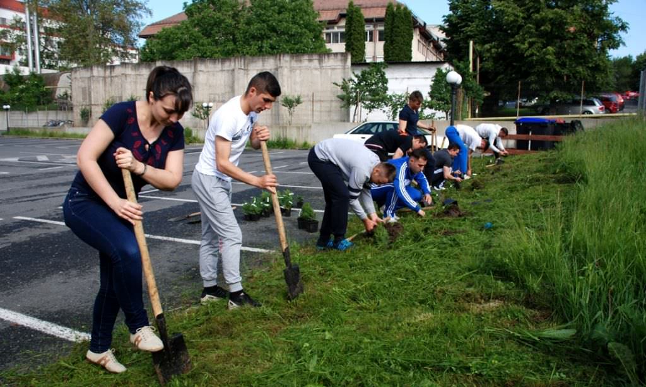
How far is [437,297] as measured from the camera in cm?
377

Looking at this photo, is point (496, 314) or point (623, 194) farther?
point (623, 194)

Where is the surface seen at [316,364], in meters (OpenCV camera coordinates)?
(-0.04, 0.95, 2.83)

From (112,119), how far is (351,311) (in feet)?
6.71

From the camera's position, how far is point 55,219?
747 centimetres

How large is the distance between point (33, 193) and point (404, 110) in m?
7.35

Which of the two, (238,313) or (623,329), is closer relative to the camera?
(623,329)

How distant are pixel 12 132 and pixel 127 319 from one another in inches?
1619

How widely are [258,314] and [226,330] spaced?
0.30 meters

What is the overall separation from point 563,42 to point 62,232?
32109mm

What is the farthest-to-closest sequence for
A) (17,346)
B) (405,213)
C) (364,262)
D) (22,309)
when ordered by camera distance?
(405,213) > (364,262) > (22,309) > (17,346)

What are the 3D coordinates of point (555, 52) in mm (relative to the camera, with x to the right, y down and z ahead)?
(14313, -8662, 31328)

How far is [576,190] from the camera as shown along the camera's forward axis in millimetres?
6078

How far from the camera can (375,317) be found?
350cm

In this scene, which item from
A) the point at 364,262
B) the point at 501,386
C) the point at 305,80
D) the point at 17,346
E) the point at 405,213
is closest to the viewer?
the point at 501,386

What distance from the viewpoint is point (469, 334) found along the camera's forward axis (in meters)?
3.11

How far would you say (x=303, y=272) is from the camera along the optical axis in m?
4.66

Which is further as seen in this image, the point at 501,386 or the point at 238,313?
the point at 238,313

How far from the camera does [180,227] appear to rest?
6895 millimetres

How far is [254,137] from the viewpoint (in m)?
4.20

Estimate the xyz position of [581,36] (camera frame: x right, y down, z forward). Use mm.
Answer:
(15858, -9642, 31234)

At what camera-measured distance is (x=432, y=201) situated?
7.64m

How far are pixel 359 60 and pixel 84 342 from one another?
4082 centimetres
